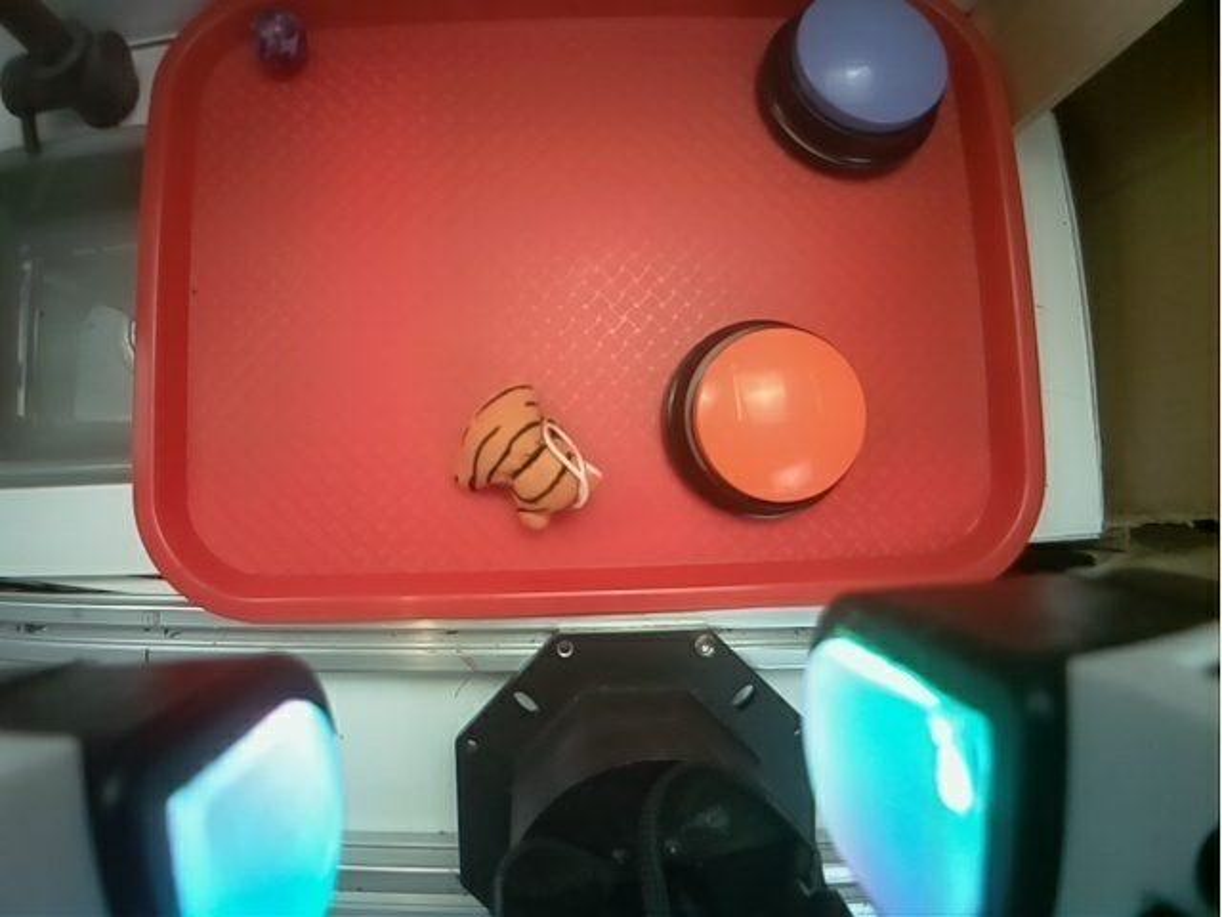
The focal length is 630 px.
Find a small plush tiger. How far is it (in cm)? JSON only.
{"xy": [524, 457], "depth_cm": 25.2}
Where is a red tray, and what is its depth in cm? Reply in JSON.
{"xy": [419, 211], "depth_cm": 28.7}
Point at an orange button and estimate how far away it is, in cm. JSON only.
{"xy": [772, 413], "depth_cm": 25.6}
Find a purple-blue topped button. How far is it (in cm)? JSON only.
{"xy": [863, 73], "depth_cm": 26.8}
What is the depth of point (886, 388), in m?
0.29
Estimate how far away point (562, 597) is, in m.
0.27
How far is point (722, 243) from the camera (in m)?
0.29
